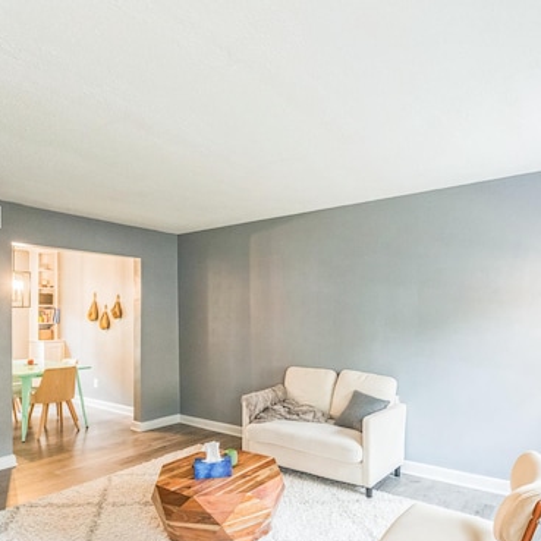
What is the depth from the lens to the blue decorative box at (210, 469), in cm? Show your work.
Edge pixels: (192, 468), (233, 465)
True span across the view ≈ 25.9 cm
Span in pixels = √((233 - 192)² + (468 - 465)²) = 41 px
Focal length ≈ 420 px
Depth = focal length · true span / span in pixels = 420 · 25.9 / 41 = 265.3 cm
